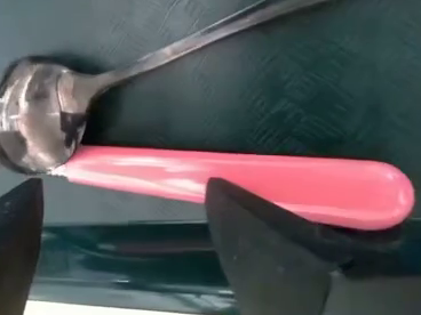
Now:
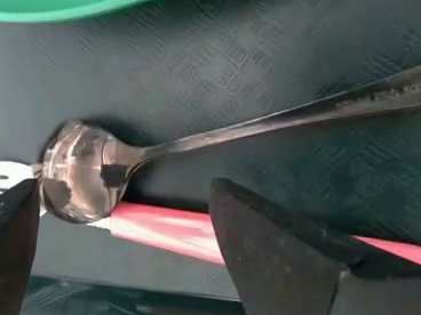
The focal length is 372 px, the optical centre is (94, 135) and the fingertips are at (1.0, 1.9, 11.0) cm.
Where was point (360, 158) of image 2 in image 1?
[291, 58]
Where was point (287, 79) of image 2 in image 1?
out of view
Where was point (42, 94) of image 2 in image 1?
out of view
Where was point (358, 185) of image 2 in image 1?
[288, 88]
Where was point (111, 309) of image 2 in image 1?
[82, 255]
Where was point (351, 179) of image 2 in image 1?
[283, 82]
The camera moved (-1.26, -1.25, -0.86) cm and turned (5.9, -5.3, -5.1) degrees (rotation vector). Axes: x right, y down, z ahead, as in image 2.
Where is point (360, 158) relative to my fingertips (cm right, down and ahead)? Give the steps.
Match in image 1: (291, 58)
Lens distortion: small
Without the rotation = (291, 58) rotated by (-5.9, 5.3, 5.1) degrees = (339, 114)
Shift in y = 114 − 158 = -44 px
Pixels from centre = 114 − 135 = -21 px
Depth = (focal length × move down − pixels from centre × move ahead) ÷ shift = (372 × (-1.25) − (-21) × (-0.86)) ÷ (-44) = (-465 − 18.06) ÷ (-44) = -483.06 ÷ (-44) = 11.0 cm
Right of the camera = (x − centre x) × depth ÷ focal length = (360 − 94) × 11.0 ÷ 372 = 7.9 cm
Down from the camera = (y − centre y) × depth ÷ focal length = (158 − 135) × 11.0 ÷ 372 = 0.7 cm
Offset = (right, down, depth) − fingertips = (7.9, 0.7, 11.0) − (1.0, 1.9, 11.0) = (6.9, -1.2, 0.0) cm
Would closing now pinch that exact spot? no
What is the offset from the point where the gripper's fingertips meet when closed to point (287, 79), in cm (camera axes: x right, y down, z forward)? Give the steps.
Match in image 1: out of view, so can't triangulate
Estimated depth ≈ 11.5 cm
Right of the camera = (x − centre x) × depth ÷ focal length = (287 − 94) × 11.5 ÷ 372 = 6.0 cm
Down from the camera = (y − centre y) × depth ÷ focal length = (79 − 135) × 11.5 ÷ 372 = -1.7 cm
Offset = (right, down, depth) − fingertips = (6.0, -1.7, 11.5) − (1.0, 1.9, 11.0) = (5.0, -3.6, 0.5) cm
Would closing now pinch that exact spot? no
